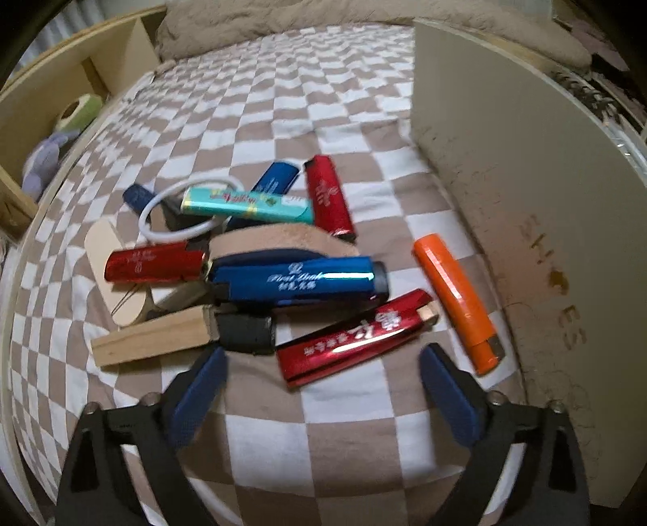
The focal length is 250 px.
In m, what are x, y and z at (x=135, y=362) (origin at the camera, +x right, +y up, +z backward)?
(-0.113, -0.051, -0.113)

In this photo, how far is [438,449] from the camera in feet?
0.284

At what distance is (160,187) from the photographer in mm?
182

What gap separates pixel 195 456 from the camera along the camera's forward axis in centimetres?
9.0

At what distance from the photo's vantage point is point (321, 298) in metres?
0.112

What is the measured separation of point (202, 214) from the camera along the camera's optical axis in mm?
132

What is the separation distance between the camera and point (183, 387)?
74 mm

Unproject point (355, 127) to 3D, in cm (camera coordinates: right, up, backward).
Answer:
(3.1, 13.6, -19.4)

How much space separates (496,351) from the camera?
0.322 ft

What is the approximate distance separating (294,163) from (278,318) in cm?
12.7

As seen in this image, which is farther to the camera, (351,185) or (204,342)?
(351,185)

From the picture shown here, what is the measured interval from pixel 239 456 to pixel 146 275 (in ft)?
0.350

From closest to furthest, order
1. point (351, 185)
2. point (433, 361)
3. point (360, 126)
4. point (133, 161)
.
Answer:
point (433, 361) → point (351, 185) → point (360, 126) → point (133, 161)

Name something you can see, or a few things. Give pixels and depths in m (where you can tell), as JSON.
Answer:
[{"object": "wooden shelf", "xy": [49, 109]}, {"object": "beige shoe box", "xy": [538, 194]}, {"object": "orange lighter", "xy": [459, 302], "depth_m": 0.114}, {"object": "blue lighter", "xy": [299, 279], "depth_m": 0.112}, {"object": "wooden block", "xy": [156, 340], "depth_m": 0.102}]

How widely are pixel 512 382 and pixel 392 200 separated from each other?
0.136 meters

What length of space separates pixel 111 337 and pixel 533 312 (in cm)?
23.1

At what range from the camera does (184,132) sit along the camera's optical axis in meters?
0.231

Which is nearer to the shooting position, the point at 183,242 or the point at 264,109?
the point at 183,242
